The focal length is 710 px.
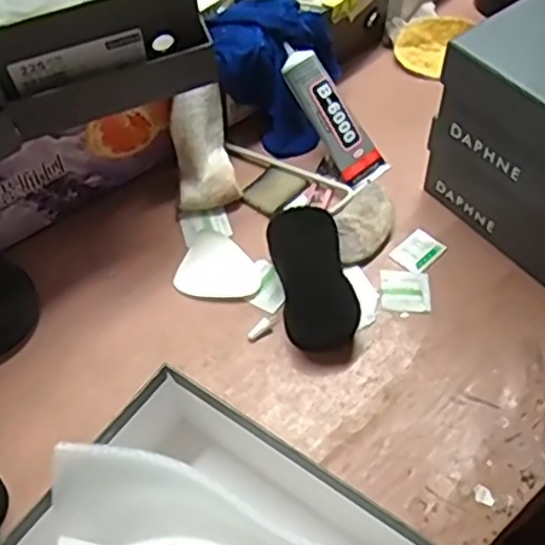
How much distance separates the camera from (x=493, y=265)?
0.66m

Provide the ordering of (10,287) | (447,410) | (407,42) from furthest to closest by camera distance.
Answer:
(407,42) > (10,287) > (447,410)

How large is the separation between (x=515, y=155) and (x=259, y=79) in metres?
0.27

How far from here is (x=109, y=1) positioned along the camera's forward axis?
51.2cm

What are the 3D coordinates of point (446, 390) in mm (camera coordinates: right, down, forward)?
(144, 98, 583)

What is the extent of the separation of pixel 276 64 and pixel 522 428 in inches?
15.78

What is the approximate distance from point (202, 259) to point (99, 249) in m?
0.10

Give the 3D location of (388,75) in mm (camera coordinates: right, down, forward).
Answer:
(133, -225, 815)

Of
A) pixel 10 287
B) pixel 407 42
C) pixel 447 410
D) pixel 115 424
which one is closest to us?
pixel 115 424

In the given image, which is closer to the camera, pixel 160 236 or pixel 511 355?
pixel 511 355

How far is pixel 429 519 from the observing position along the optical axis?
0.52 m

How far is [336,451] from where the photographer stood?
0.56 m

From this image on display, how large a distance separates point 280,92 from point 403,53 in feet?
0.62

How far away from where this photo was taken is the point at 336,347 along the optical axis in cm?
60.5

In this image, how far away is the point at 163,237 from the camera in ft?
2.25

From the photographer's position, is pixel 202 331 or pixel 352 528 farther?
pixel 202 331

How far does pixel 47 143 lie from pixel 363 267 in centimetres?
29.9

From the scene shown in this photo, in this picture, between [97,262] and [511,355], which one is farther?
[97,262]

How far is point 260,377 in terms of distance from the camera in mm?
595

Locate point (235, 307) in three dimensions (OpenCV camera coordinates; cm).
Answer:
(-3.3, 3.1, 63.6)

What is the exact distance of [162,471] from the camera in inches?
17.55

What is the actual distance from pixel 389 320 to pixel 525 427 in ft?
0.47

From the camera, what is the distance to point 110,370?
61.0cm
